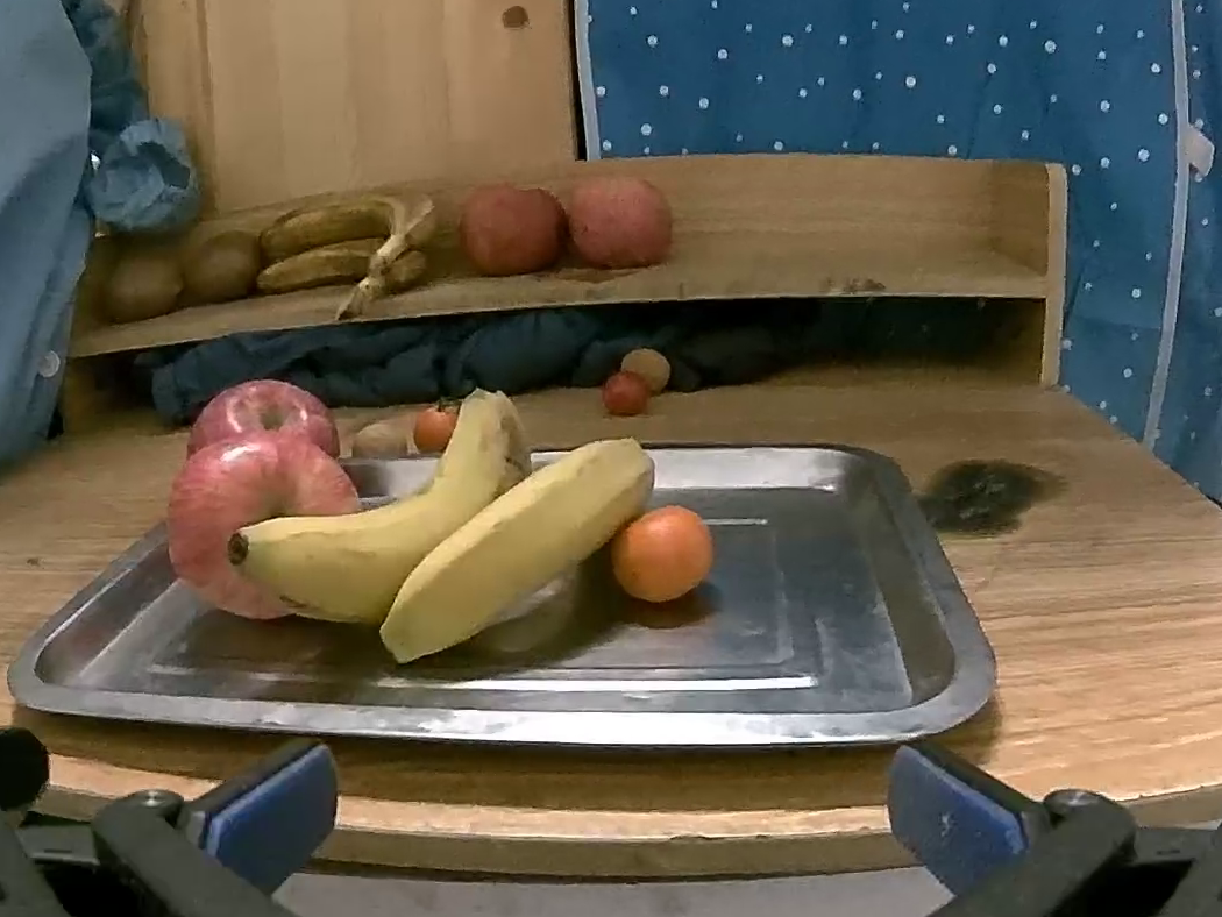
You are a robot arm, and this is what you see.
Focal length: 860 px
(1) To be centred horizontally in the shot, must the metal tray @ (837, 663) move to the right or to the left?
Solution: left
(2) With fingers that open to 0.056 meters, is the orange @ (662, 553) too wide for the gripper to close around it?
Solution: no
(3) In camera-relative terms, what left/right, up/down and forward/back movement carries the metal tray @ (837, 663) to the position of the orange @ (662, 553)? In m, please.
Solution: left 0.048 meters, up 0.031 meters, forward 0.028 meters
